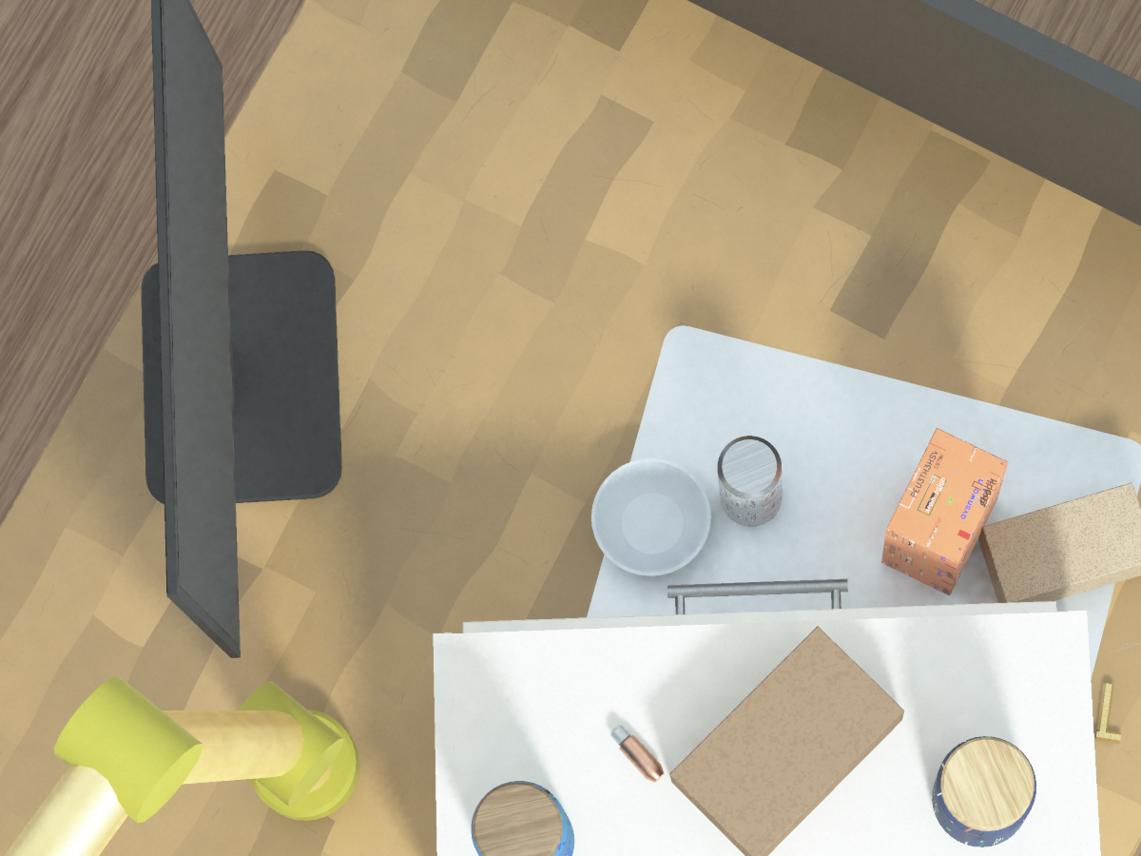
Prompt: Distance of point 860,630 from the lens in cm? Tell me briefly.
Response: 292 cm, roughly.

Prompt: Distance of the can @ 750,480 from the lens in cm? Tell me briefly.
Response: 299 cm, roughly.

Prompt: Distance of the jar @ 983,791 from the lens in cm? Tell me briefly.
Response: 277 cm, roughly.

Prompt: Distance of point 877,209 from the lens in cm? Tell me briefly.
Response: 317 cm, roughly.

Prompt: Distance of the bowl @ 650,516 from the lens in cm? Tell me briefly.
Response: 312 cm, roughly.

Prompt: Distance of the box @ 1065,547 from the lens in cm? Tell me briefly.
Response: 303 cm, roughly.

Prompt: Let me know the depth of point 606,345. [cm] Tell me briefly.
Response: About 316 cm from the camera.

